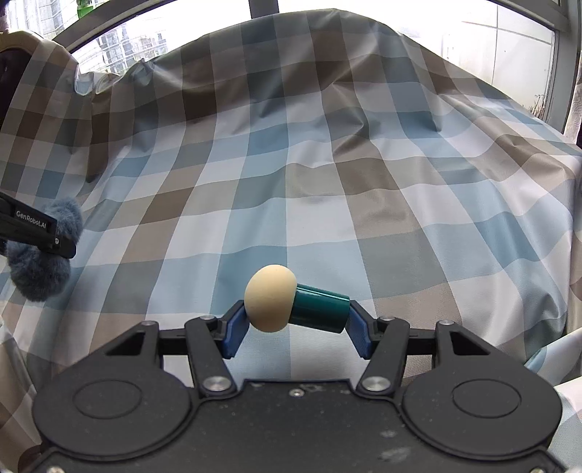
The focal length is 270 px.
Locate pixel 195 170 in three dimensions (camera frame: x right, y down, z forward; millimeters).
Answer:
(-147, -101, 369)

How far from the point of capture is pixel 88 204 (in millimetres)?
360

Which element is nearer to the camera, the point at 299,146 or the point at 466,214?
the point at 466,214

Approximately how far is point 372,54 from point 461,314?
447 millimetres

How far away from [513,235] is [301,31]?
46.1 cm

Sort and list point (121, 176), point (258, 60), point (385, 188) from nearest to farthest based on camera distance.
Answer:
point (385, 188), point (121, 176), point (258, 60)

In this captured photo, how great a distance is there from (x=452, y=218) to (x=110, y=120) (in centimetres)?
60.2

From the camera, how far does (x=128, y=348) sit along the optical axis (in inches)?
3.08

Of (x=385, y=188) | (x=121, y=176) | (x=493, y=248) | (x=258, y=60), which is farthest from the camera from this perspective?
(x=258, y=60)

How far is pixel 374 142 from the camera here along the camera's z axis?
1.157 feet

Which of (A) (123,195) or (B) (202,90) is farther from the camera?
(B) (202,90)

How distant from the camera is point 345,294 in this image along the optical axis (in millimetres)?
199

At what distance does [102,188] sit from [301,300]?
0.43 meters

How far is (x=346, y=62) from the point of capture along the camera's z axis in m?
0.40

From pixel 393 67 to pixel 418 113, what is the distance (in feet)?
0.34

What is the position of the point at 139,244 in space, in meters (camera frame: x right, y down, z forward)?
(-0.176, 0.005, 0.268)

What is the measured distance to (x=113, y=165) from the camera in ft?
1.35

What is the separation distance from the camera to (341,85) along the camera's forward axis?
39.5cm

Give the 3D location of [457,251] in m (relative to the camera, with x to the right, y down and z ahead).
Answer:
(0.139, 0.010, 0.208)

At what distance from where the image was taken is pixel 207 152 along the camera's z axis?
0.40 metres

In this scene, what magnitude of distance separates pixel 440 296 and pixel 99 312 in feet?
1.00

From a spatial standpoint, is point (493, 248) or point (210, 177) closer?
point (493, 248)

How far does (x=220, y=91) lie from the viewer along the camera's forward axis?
0.42 meters
